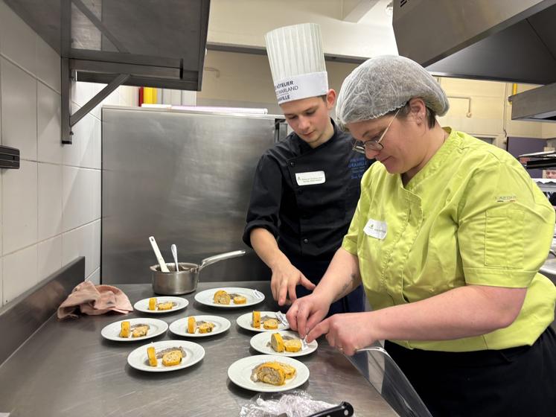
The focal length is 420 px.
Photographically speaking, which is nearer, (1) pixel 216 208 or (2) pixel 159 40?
(2) pixel 159 40

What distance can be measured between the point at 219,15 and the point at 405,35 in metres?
2.45

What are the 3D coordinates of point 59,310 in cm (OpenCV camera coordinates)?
(-62, 29, 119)

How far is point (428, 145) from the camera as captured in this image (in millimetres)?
981

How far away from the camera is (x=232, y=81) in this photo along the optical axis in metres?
4.73

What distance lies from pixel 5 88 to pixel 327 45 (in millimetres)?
3490

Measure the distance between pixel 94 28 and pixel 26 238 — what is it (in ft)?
1.87

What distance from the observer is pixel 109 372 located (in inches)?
35.3

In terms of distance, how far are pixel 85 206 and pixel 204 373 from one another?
3.30 feet

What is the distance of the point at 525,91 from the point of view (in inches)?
78.3

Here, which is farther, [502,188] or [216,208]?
[216,208]

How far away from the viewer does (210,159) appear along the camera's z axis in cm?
198

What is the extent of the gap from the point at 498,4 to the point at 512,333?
91cm

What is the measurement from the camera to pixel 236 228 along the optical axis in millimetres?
2012

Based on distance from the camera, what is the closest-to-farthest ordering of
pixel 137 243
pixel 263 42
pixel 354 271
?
pixel 354 271 < pixel 137 243 < pixel 263 42

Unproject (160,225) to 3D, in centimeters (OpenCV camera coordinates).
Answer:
(-54, 8, 193)

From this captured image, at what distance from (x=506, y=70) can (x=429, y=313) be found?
1587 mm

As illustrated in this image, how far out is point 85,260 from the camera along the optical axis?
159 cm

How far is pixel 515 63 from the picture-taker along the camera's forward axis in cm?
195

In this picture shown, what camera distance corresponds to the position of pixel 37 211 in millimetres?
1142

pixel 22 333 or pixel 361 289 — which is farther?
pixel 361 289

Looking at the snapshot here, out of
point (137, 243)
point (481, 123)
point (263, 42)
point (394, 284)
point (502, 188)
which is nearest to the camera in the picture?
point (502, 188)

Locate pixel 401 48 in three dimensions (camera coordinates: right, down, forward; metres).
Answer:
(0.55, -0.71, 1.85)
